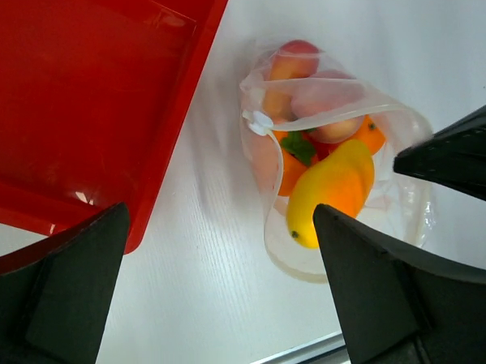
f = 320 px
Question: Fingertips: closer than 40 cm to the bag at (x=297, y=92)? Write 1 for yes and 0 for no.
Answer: 1

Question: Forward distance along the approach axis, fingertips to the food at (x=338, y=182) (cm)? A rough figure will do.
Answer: About 10 cm.

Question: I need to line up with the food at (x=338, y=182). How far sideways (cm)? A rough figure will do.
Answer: 10 cm right.

